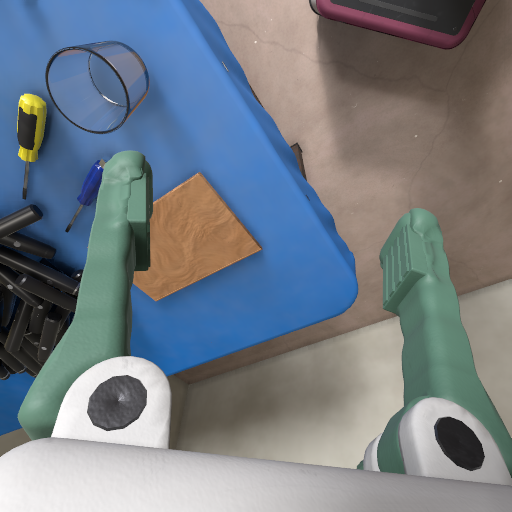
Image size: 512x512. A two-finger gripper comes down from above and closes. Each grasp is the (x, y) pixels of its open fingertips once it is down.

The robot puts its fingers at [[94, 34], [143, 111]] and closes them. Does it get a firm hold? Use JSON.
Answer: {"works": true}

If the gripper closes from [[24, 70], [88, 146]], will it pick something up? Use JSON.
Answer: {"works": false, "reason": "misses"}

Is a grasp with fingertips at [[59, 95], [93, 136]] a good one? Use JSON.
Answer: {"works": false, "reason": "misses"}

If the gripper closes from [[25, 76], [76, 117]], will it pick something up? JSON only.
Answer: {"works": false, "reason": "slips"}

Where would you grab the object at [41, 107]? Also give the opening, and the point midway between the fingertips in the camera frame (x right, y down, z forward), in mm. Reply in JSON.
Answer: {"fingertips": [[16, 118], [54, 137]], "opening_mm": 48, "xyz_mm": [-298, -172, 424]}

